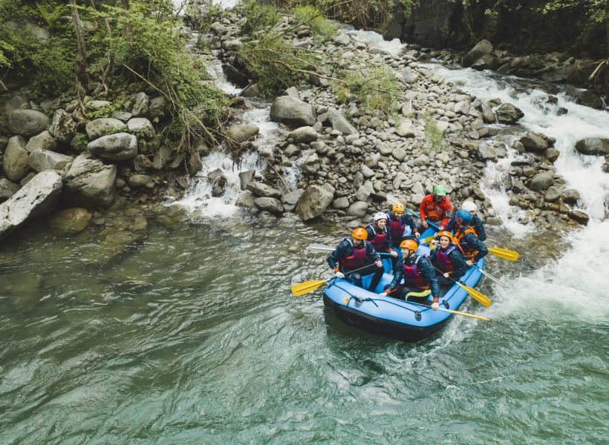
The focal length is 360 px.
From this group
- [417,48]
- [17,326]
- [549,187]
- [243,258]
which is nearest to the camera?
[17,326]

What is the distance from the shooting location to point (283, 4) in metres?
15.1

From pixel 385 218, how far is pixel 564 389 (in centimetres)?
301

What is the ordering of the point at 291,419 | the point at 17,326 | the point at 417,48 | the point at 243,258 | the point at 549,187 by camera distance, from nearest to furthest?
the point at 291,419 → the point at 17,326 → the point at 243,258 → the point at 549,187 → the point at 417,48

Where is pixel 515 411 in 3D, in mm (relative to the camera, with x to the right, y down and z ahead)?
(2276, 2044, 3941)

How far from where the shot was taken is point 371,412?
3.95 m

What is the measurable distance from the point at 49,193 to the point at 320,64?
27.2 feet

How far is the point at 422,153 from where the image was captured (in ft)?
29.1

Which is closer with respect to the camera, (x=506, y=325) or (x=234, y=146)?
(x=506, y=325)

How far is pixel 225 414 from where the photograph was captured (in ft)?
12.7

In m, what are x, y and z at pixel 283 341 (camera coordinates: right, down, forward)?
(-0.28, 1.59, 4.88)

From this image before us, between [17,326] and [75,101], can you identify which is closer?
[17,326]

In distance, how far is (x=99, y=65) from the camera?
8.77 m

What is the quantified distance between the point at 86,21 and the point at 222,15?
21.7 feet

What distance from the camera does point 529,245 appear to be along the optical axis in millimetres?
7195

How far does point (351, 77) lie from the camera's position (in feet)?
33.4

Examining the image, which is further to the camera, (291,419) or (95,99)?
(95,99)

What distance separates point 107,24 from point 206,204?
16.5ft

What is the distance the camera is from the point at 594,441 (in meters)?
3.61

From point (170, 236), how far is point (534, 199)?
7915 mm

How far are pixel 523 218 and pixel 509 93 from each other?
5.25 m

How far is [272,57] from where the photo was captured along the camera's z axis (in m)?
11.0

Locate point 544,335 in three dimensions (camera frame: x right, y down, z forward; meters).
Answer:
(3.30, 1.56, 5.03)
